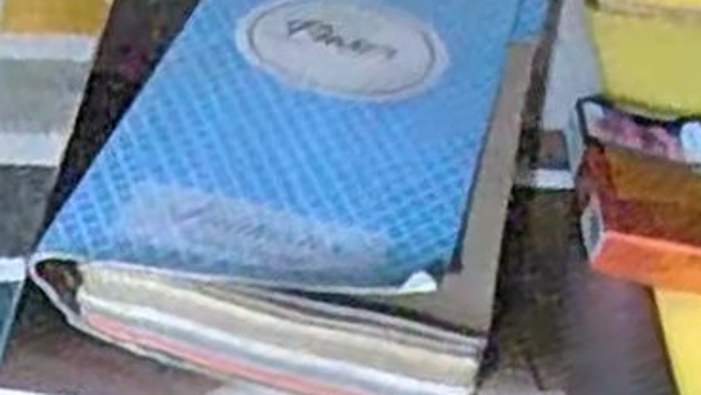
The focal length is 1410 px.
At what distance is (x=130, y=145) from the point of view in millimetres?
453

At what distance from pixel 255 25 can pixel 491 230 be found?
12.7 centimetres

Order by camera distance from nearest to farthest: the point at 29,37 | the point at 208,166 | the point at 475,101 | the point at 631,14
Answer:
the point at 208,166 < the point at 475,101 < the point at 29,37 < the point at 631,14

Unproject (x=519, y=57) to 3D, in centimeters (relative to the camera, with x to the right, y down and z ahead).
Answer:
(6.3, -5.2, 53.1)

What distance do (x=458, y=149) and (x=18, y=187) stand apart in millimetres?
154

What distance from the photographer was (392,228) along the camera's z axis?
0.429 metres

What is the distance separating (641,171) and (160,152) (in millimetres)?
165

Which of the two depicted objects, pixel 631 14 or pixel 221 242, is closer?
pixel 221 242

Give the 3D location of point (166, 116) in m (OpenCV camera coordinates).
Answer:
(-0.061, -0.027, 0.469)

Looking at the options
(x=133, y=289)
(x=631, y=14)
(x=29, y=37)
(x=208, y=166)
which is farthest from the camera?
(x=631, y=14)

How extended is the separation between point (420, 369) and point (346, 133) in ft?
0.345

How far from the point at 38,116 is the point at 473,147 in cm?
16.6

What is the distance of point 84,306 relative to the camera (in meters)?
0.412

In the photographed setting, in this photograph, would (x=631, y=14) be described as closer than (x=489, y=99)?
No

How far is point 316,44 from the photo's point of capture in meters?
0.515

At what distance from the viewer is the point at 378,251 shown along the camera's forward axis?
0.416m

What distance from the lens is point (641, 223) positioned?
474 mm

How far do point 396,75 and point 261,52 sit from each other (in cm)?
4.9

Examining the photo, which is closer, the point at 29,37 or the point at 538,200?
the point at 538,200

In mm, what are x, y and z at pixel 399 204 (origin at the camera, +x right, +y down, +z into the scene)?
(15, 2, 440)

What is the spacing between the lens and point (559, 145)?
53.0 centimetres

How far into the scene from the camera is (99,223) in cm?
41.8

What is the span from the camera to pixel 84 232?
16.34 inches
